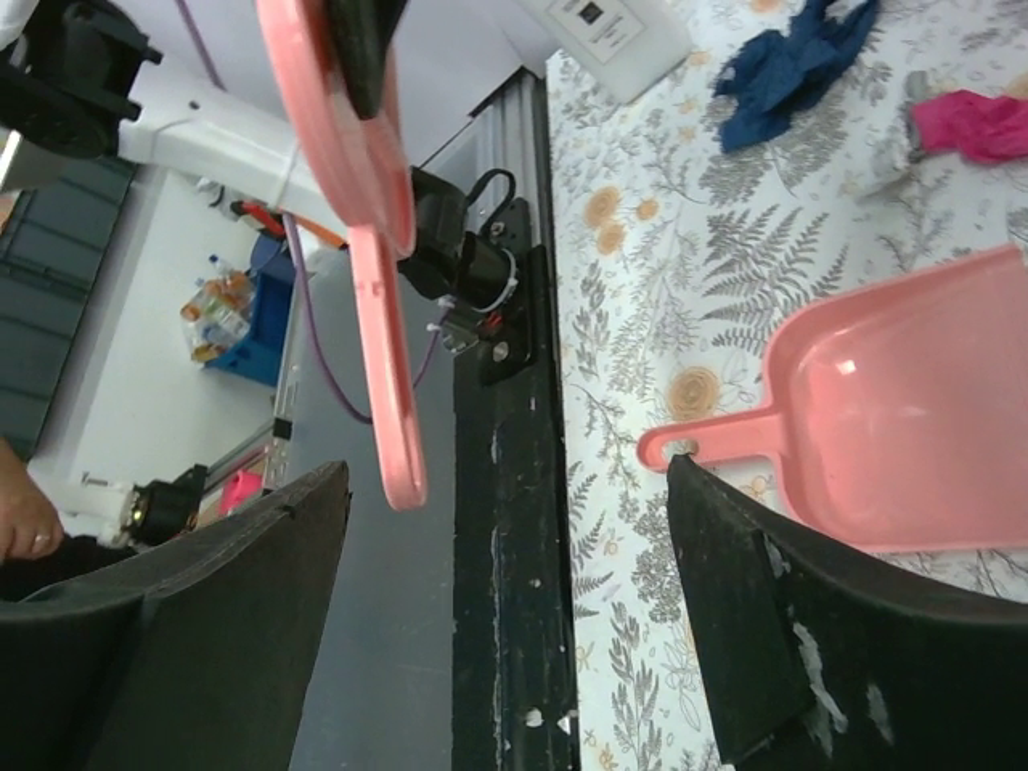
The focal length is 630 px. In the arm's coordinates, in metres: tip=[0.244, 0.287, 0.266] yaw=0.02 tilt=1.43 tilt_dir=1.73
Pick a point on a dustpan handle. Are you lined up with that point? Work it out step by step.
Dustpan handle: at (744, 434)
Where the gripper would land if lowered straight down: (876, 608)
Gap right in the image ≈ -0.037 m
Gap up in the image ≈ 0.095 m
Image right, in the arm's axes = (cos(yaw), sin(yaw)) = (cos(0.02), sin(0.02)) = (1.000, 0.020)
Image up, in the arm's axes = (-sin(yaw), cos(yaw)) = (-0.020, 1.000)
Move = gap right × image right + gap up × image up = -0.037 × (1.000, 0.020) + 0.095 × (-0.020, 1.000) = (-0.039, 0.094) m
Goal = tip + move = (0.244, 0.287) + (-0.039, 0.094) = (0.205, 0.381) m
Distance to move = √((-0.039)² + 0.094²) = 0.102 m
Lined up (within 0.02 m)? 0.102 ≥ 0.02, so no
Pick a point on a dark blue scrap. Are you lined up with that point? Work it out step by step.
Dark blue scrap: at (779, 76)
Where the gripper would land if lowered straight down: (876, 608)
Gap right in the image ≈ 0.034 m, ignoring height (the point only appears left of the landing spot because of the viewpoint)
Gap up in the image ≈ 0.340 m
Image right, in the arm's axes = (cos(yaw), sin(yaw)) = (cos(0.02), sin(0.02)) = (1.000, 0.020)
Image up, in the arm's axes = (-sin(yaw), cos(yaw)) = (-0.020, 1.000)
Move = gap right × image right + gap up × image up = 0.034 × (1.000, 0.020) + 0.340 × (-0.020, 1.000) = (0.027, 0.341) m
Goal = tip + move = (0.244, 0.287) + (0.027, 0.341) = (0.271, 0.628) m
Distance to move = √(0.027² + 0.341²) = 0.342 m
Lined up (within 0.02 m)? 0.342 ≥ 0.02, so no
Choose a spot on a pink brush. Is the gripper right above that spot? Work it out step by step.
Pink brush: at (355, 156)
Where the gripper would land if lowered straight down: (876, 608)
Gap right in the image ≈ -0.007 m
Gap up in the image ≈ 0.072 m
Image right, in the arm's axes = (cos(yaw), sin(yaw)) = (cos(0.02), sin(0.02)) = (1.000, 0.020)
Image up, in the arm's axes = (-sin(yaw), cos(yaw)) = (-0.020, 1.000)
Move = gap right × image right + gap up × image up = -0.007 × (1.000, 0.020) + 0.072 × (-0.020, 1.000) = (-0.008, 0.072) m
Goal = tip + move = (0.244, 0.287) + (-0.008, 0.072) = (0.236, 0.359) m
Distance to move = √((-0.008)² + 0.072²) = 0.072 m
Lined up (within 0.02 m)? 0.072 ≥ 0.02, so no
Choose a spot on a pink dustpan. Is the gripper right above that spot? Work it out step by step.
Pink dustpan: at (890, 421)
Where the gripper would land if lowered straight down: (876, 608)
Gap right in the image ≈ 0.030 m
Gap up in the image ≈ 0.088 m
Image right, in the arm's axes = (cos(yaw), sin(yaw)) = (cos(0.02), sin(0.02)) = (1.000, 0.020)
Image up, in the arm's axes = (-sin(yaw), cos(yaw)) = (-0.020, 1.000)
Move = gap right × image right + gap up × image up = 0.030 × (1.000, 0.020) + 0.088 × (-0.020, 1.000) = (0.028, 0.089) m
Goal = tip + move = (0.244, 0.287) + (0.028, 0.089) = (0.272, 0.376) m
Distance to move = √(0.028² + 0.089²) = 0.093 m
Lined up (within 0.02 m)? 0.093 ≥ 0.02, so no
